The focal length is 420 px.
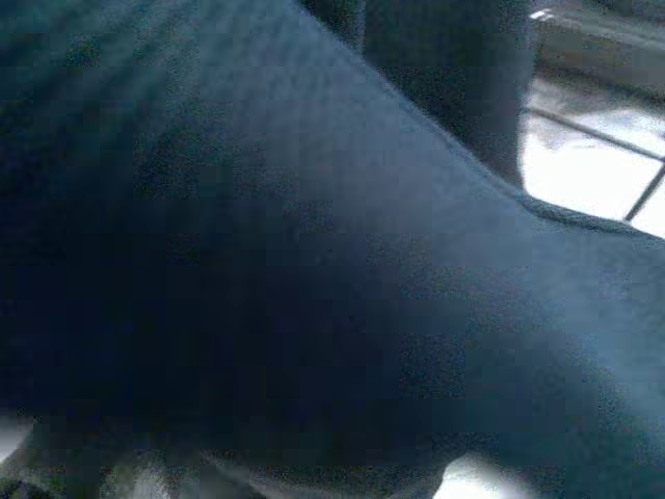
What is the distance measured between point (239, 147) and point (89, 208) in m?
0.019

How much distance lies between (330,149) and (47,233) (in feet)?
0.120

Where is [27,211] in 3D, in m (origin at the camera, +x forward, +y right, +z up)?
(0.048, -0.036, 0.005)

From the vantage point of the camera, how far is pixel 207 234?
0.170 ft

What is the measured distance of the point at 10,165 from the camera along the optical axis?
4.7 centimetres

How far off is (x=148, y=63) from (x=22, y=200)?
0.88 inches

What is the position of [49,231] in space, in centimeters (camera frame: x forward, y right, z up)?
(4.9, -3.4, 0.2)

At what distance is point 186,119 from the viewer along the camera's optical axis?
5.2cm

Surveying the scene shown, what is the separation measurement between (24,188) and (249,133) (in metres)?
0.027

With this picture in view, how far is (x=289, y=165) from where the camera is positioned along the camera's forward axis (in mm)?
55

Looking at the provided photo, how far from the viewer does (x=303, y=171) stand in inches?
2.17

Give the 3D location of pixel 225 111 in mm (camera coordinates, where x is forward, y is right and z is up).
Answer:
(53, -14, 18)

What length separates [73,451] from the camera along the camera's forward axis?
4.59 inches

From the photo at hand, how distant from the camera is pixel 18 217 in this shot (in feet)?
0.156

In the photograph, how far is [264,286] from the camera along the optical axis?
0.053 meters

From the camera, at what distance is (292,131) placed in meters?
0.056
